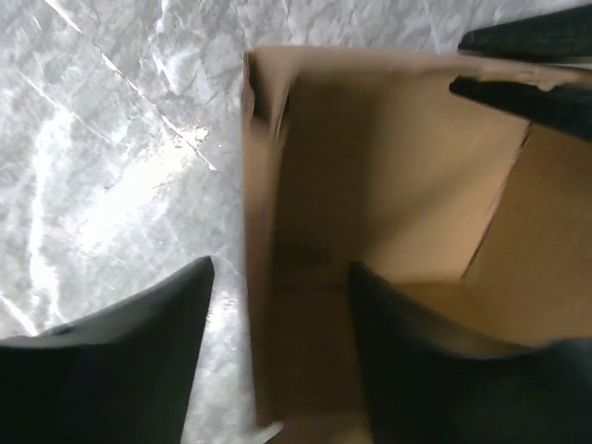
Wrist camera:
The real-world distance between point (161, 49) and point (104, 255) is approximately 4.6 inches.
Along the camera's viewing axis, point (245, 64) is 7.3 inches out.
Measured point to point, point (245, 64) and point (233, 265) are 4.4 inches apart.
